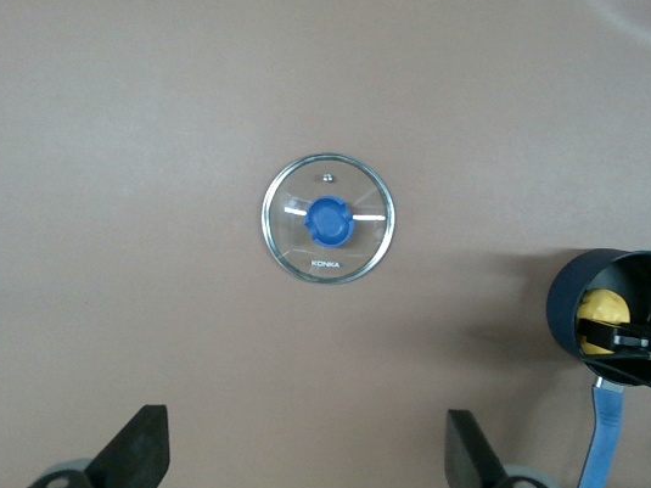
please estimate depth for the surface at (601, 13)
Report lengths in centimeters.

61.0 cm

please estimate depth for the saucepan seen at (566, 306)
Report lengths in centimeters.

58.8 cm

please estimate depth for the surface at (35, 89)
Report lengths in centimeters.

60.3 cm

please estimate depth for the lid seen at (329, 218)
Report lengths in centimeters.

56.7 cm

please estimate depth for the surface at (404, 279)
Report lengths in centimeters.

63.5 cm

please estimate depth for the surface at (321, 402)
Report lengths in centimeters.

64.8 cm

